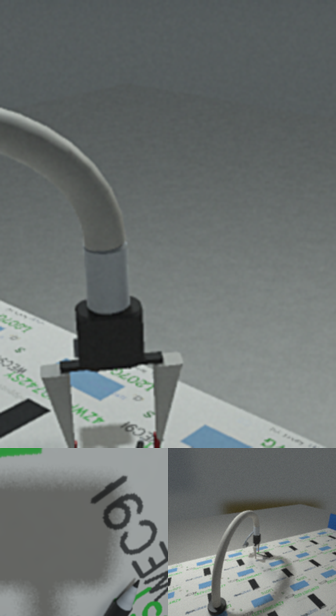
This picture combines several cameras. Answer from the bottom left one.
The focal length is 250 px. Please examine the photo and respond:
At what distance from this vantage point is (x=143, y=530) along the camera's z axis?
0.092m

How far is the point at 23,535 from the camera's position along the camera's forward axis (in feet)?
0.274

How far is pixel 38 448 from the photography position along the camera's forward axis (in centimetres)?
7.3

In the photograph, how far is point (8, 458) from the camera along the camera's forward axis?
0.072 m
